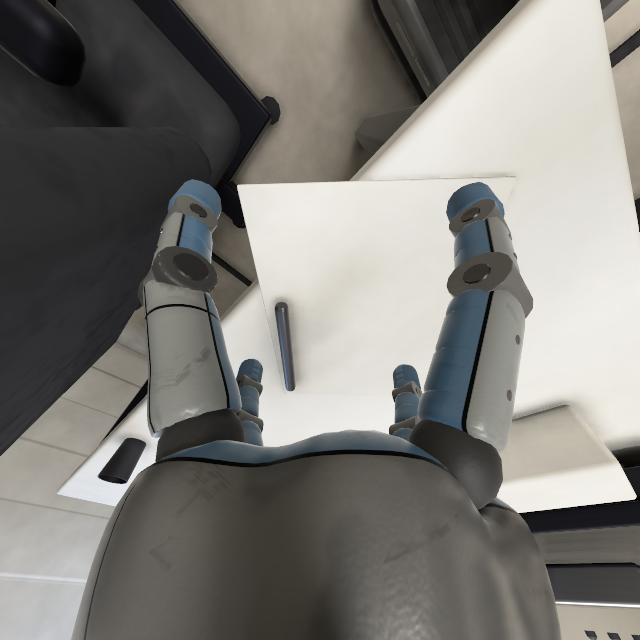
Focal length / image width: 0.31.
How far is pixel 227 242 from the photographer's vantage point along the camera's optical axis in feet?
3.413

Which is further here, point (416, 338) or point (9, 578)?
point (9, 578)

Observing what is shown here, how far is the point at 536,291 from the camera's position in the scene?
243 mm

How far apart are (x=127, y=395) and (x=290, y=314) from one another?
163.9 cm

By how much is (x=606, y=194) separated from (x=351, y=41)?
835mm

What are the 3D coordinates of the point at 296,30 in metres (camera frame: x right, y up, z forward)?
(-0.065, 0.799, 0.644)

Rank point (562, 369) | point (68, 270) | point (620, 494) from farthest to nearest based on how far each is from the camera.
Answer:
1. point (620, 494)
2. point (562, 369)
3. point (68, 270)

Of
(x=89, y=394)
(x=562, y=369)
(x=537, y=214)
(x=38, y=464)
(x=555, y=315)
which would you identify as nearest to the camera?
(x=537, y=214)

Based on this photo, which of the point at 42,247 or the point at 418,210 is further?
the point at 418,210

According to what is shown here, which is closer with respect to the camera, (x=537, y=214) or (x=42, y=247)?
(x=42, y=247)

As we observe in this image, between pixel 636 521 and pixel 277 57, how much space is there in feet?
4.245

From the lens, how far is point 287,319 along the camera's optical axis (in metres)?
0.263

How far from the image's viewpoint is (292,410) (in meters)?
0.419

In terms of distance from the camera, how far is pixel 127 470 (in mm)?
489

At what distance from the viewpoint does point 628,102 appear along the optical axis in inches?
27.65

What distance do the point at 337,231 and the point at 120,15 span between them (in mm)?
397

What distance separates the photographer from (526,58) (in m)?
0.142

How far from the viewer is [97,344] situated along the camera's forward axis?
0.377 m

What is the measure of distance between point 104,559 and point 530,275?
1.051ft

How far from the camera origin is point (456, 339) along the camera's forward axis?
5.1 centimetres

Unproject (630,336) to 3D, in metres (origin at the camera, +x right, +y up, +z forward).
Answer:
(0.366, -0.019, 0.275)

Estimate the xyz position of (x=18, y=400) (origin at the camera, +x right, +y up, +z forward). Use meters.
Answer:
(-0.316, -0.084, 0.244)

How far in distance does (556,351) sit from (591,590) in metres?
1.176
